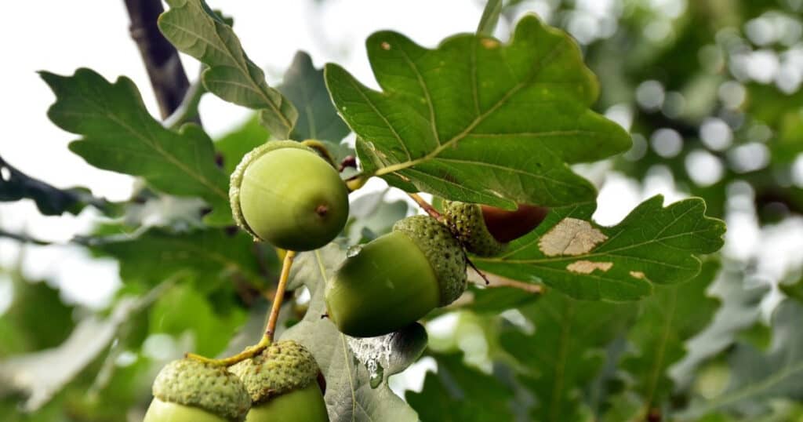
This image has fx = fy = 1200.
Operator: Longest visible extent of the acorn seen at (x=397, y=278)? (Unit: centimetres) Leave out the unit.
Robot: 2.6
Operator: From this vantage point, how far off is the acorn seen at (x=397, y=278)? (Unit: centimetres) Leave out the unit.
Robot: 20.8
Operator: From this vantage point, how far off is the leaf midrib seen at (x=474, y=121)? (Unit: centimetres) Leave out the unit.
Robot: 19.7
Operator: Does the width of the acorn seen at (x=397, y=278) exceed 3 cm? (yes/no)
Robot: No
Operator: Would you mind estimating how wide the acorn cap seen at (x=241, y=171) is? (Unit: centimetres) Leave out the unit.
Robot: 1.5
